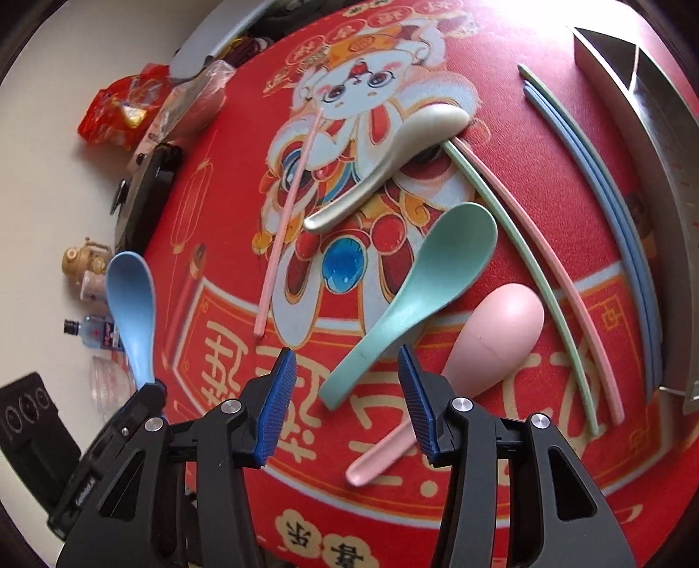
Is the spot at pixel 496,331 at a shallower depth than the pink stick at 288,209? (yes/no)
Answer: Yes
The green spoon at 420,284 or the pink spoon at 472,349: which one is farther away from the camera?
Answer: green spoon
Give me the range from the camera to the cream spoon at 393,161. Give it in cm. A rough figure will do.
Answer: 17
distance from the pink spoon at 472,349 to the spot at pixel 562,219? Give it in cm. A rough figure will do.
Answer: 9
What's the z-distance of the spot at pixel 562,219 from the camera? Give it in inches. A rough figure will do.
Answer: 4
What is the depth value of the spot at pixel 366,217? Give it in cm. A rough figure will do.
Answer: 18
